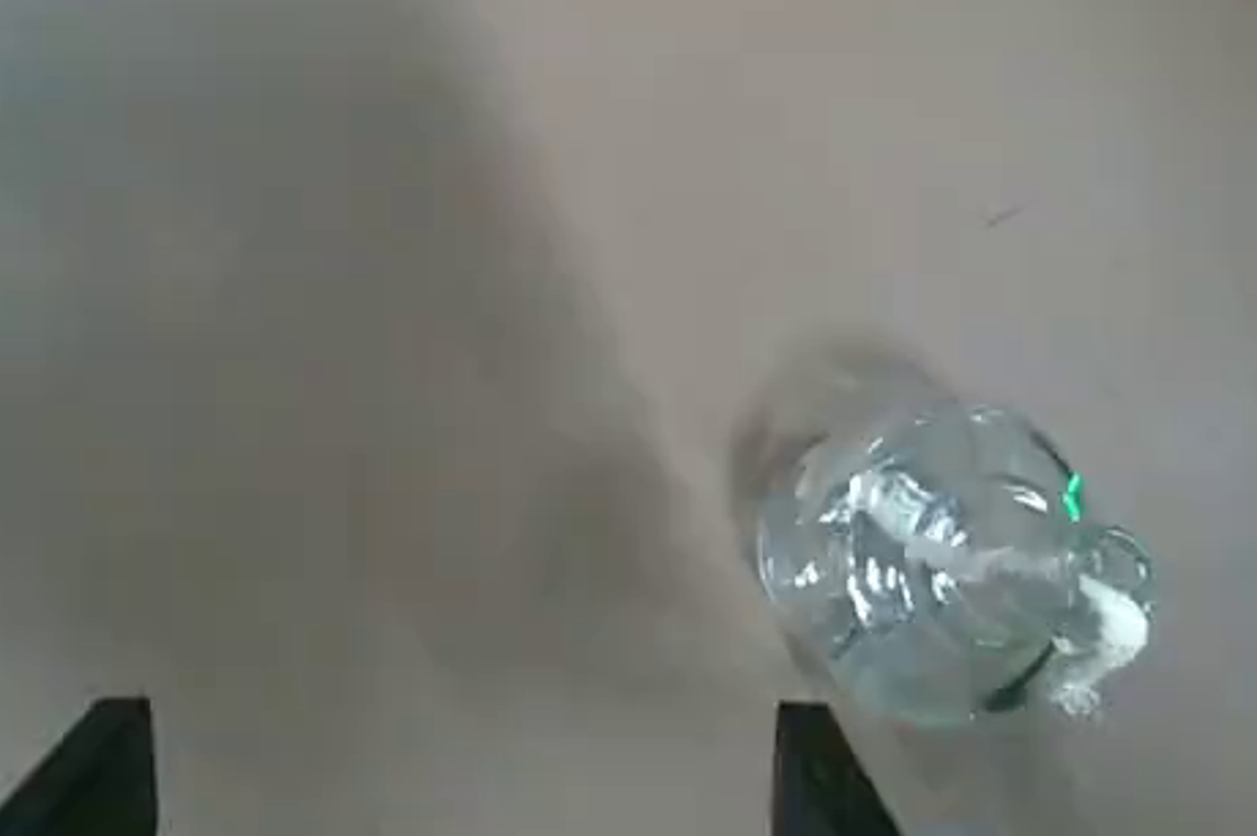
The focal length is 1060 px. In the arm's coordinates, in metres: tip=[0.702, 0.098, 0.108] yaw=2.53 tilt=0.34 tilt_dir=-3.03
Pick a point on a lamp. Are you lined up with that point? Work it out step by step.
Lamp: pixel (957, 575)
Where the gripper would land: (387, 626)
Offset right in the picture ≈ 0.127 m
Offset up in the picture ≈ 0.014 m
Picture right, in the arm's axes = (cos(yaw), sin(yaw)) = (cos(2.53), sin(2.53)) = (-0.819, 0.574)
Picture up, in the arm's axes = (-sin(yaw), cos(yaw)) = (-0.574, -0.819)
Move = offset right · picture right + offset up · picture up = 0.127 · (-0.819, 0.574) + 0.014 · (-0.574, -0.819) = (-0.112, 0.061) m
New position = tip + move = (0.702, 0.098) + (-0.112, 0.061) = (0.590, 0.159) m
Length of the move = √((-0.112)² + 0.061²) = 0.128 m
Lined up (within 0.02 m)? 0.128 ≥ 0.02, so no
